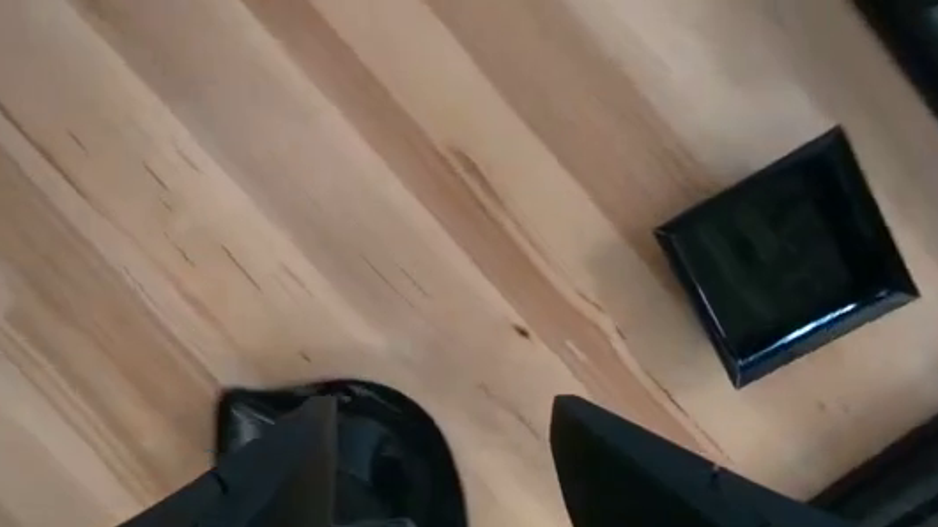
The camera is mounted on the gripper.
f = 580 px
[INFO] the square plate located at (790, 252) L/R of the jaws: right
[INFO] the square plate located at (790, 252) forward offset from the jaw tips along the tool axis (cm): 8.5
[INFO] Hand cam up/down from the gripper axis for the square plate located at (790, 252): up
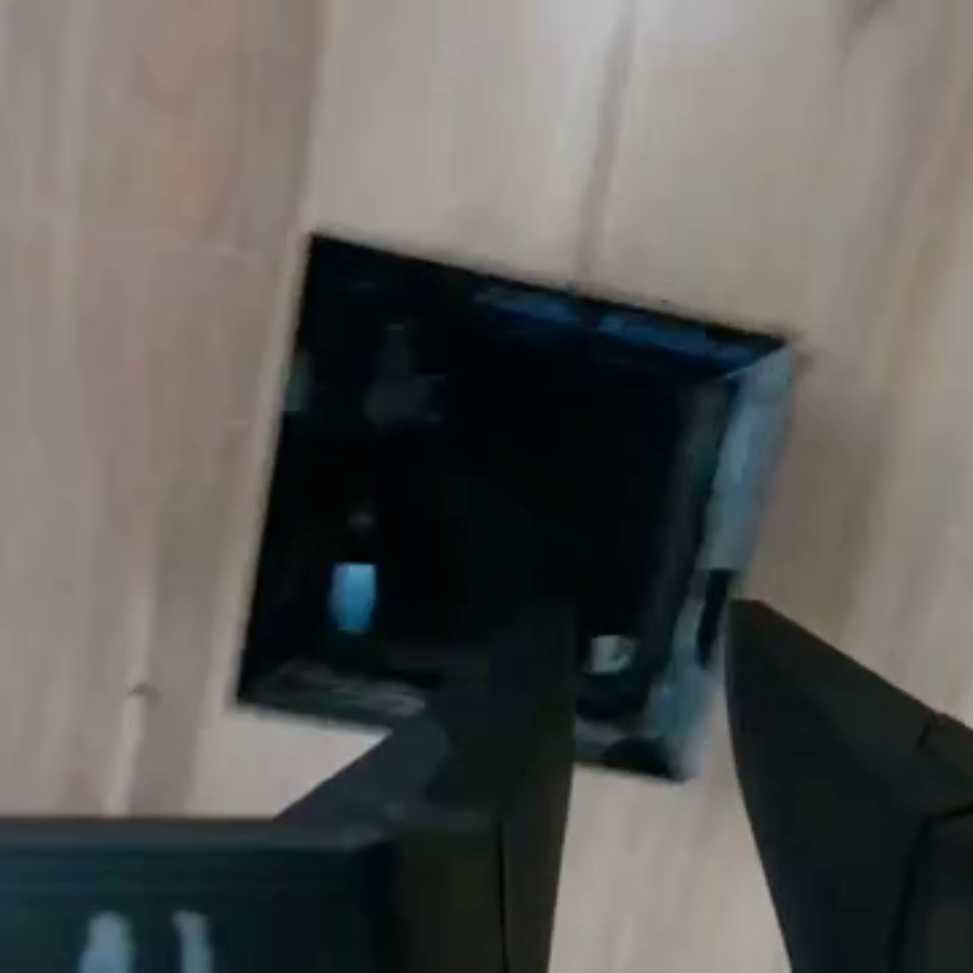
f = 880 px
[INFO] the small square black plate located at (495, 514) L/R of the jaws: left
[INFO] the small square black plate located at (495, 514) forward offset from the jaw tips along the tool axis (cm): 2.0
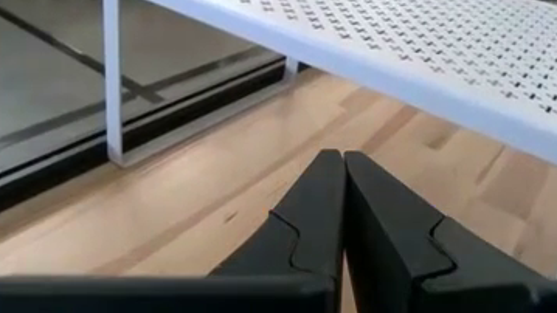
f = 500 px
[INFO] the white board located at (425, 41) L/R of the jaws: right
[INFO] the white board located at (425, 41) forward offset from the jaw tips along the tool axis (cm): 15.2
